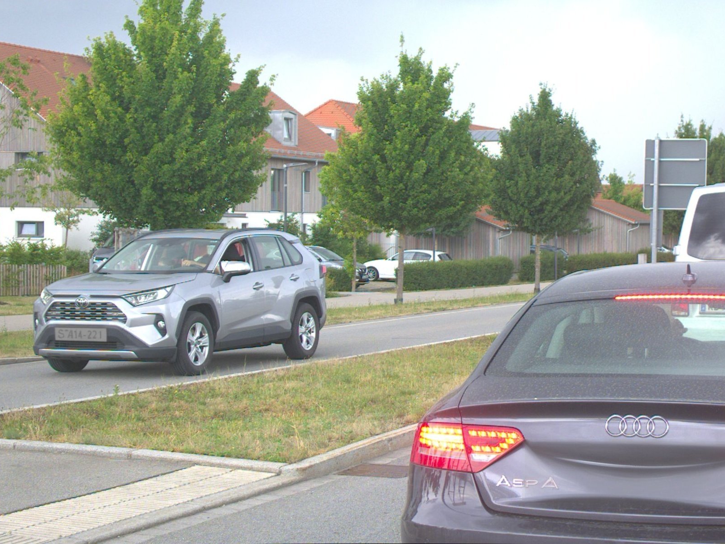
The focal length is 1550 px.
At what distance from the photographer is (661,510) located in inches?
180

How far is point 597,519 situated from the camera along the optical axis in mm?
4620

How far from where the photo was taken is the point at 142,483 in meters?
9.53

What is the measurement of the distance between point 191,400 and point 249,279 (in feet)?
14.8

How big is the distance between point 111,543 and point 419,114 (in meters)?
33.8

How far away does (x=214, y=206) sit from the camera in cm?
3059

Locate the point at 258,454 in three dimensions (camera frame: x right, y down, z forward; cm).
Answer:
(-68, 120, 1027)

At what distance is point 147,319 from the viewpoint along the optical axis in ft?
54.6

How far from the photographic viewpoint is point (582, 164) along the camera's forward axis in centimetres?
5208

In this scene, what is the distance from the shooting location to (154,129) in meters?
30.0

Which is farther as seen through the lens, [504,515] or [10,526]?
[10,526]

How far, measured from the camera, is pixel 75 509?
869 cm

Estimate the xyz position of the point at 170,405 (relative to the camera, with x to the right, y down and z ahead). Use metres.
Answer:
(-1.64, 1.13, 13.22)

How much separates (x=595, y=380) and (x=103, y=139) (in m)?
26.0

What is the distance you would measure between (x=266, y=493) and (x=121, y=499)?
89 cm

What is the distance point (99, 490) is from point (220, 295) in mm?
8006

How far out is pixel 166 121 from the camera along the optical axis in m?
30.0

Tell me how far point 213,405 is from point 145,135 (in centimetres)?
1744

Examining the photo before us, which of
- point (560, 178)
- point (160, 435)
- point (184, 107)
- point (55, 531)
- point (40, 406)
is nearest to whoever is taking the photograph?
point (55, 531)

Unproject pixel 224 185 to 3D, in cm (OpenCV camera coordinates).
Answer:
(-271, -169, 3039)

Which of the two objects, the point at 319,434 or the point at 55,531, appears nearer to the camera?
the point at 55,531

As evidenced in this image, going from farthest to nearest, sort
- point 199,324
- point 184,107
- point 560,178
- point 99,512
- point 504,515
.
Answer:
point 560,178
point 184,107
point 199,324
point 99,512
point 504,515

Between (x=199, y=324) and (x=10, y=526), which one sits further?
(x=199, y=324)
